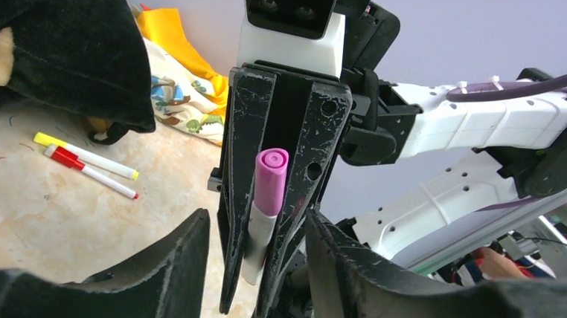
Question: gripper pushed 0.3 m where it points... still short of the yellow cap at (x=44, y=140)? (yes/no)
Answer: No

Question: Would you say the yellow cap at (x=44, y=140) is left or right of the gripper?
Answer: Left

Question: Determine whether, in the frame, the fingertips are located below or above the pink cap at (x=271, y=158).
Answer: Below

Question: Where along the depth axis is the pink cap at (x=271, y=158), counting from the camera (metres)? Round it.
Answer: 0.12 m

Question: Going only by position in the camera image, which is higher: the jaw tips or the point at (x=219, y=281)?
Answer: The jaw tips

